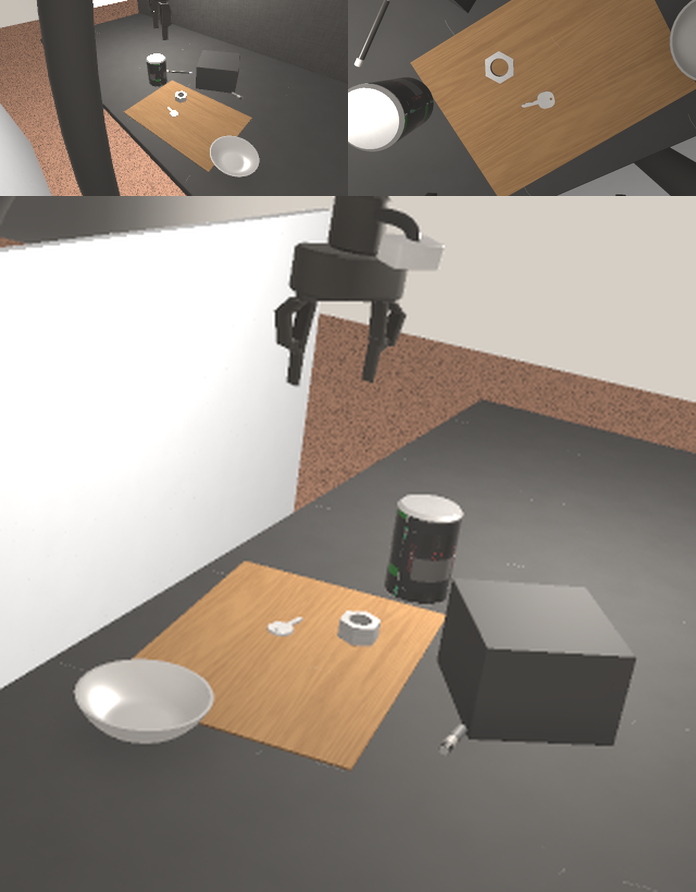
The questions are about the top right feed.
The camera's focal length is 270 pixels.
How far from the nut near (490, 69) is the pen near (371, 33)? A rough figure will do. 7 inches
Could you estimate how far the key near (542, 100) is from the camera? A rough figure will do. 15 inches
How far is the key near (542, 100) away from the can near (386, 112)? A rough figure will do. 8 inches
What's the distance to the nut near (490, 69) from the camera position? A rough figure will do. 14 inches
